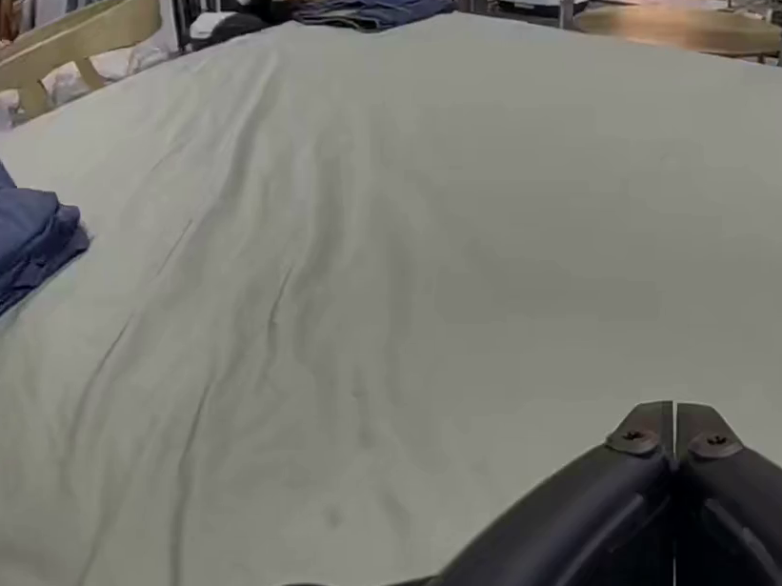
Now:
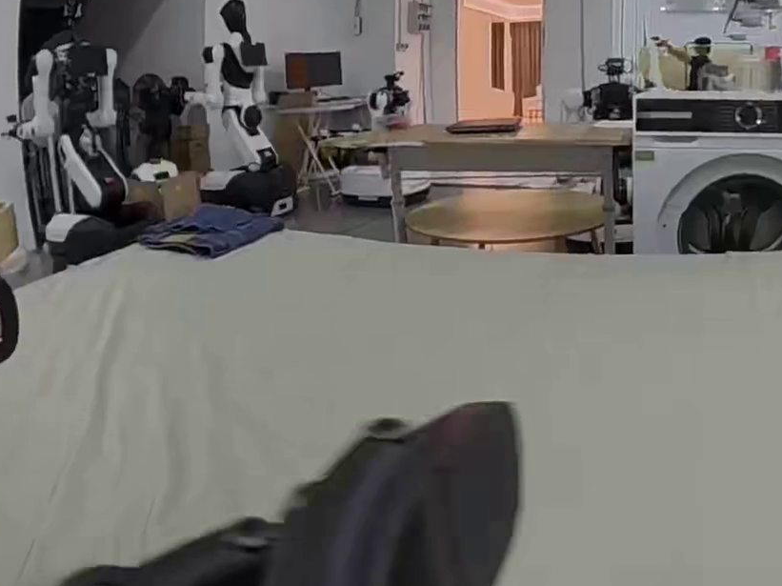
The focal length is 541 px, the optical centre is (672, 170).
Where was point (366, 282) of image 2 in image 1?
[547, 61]
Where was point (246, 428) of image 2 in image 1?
[413, 188]
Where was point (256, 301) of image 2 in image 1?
[426, 70]
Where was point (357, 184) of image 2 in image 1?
out of view
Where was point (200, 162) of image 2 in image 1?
out of view
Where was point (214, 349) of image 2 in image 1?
[378, 110]
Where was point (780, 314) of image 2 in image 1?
out of view
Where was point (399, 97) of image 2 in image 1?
out of view
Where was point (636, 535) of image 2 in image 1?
out of view
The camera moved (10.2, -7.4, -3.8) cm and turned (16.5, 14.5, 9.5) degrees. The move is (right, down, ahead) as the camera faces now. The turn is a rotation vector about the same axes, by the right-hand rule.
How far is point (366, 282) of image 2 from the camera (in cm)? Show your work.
Match in image 1: (547, 61)
Lens distortion: too large to triangulate
Estimated depth ≈ 78.6 cm
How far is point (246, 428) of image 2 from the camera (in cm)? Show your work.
Match in image 1: (413, 188)
Lens distortion: too large to triangulate
Estimated depth ≈ 37.1 cm
